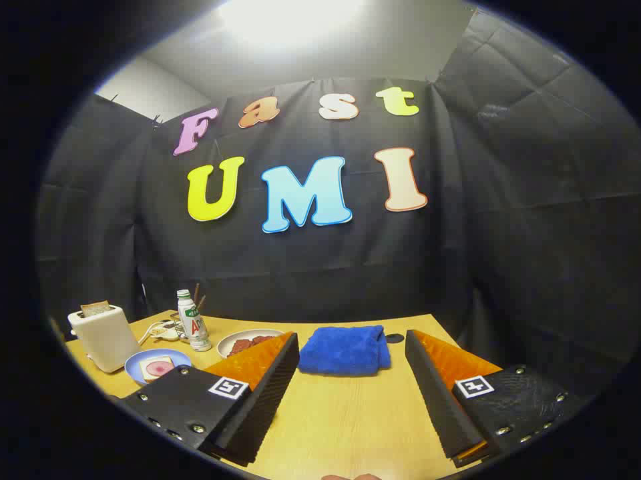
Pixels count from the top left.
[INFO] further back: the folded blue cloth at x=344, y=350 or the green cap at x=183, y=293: The green cap
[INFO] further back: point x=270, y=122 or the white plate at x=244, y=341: Point x=270, y=122
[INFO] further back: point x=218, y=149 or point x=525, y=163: Point x=218, y=149
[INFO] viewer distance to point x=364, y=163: 31.5 in
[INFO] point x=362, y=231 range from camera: 30.5 in
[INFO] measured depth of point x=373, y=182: 31.0 in
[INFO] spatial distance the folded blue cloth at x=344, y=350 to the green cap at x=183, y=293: 17.3 in
